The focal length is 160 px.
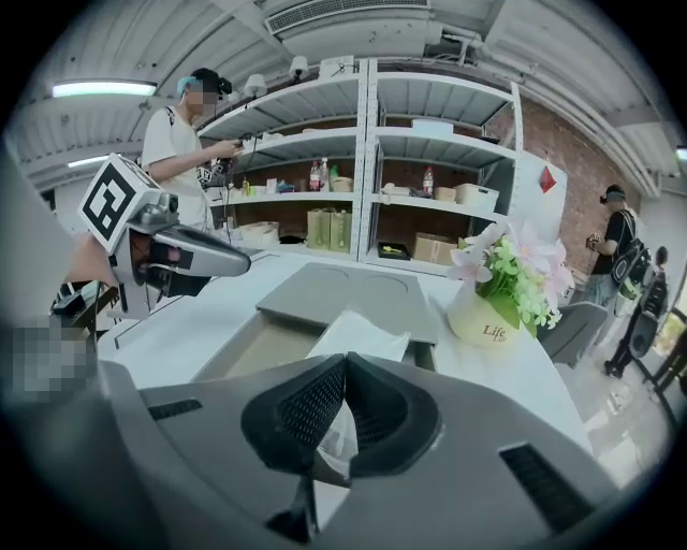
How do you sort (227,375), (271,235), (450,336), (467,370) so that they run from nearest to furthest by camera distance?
(227,375), (467,370), (450,336), (271,235)

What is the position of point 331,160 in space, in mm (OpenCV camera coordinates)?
(-132, -1136, 1427)

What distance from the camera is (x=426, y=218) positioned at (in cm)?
142.2

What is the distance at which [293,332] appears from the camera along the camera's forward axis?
224 mm

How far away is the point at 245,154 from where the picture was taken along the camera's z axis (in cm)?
104.4

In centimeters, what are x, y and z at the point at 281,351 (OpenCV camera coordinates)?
(-8.2, 10.1, 19.2)

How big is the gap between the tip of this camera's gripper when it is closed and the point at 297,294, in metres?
0.150

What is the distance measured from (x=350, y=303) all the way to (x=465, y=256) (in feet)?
0.579

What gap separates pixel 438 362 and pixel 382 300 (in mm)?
119

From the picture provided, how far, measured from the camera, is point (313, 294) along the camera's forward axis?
24.3 cm

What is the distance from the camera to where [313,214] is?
111.3 cm

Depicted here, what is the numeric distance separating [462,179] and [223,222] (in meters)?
2.433

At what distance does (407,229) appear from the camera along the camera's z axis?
59.85 inches

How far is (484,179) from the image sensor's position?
102.4 centimetres

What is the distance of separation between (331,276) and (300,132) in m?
1.935

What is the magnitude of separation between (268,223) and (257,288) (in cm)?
156.8

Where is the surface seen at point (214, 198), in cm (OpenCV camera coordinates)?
(-134.4, -78.6, 131.9)

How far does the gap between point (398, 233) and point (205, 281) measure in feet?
5.326

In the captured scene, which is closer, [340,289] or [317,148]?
[340,289]

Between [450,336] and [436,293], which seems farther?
[436,293]

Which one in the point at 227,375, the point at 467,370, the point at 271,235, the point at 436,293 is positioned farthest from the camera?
the point at 271,235

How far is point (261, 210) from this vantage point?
1909 mm

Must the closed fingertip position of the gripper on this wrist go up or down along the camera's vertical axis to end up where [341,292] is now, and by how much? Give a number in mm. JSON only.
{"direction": "up", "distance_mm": 24}

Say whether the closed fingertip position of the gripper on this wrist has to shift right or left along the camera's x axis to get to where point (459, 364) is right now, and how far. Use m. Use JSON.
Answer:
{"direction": "right", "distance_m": 0.166}

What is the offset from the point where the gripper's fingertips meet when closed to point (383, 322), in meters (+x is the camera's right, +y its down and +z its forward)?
(0.055, 0.007, 0.085)

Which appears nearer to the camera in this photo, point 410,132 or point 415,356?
point 415,356

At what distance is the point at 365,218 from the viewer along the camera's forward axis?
1.017 metres
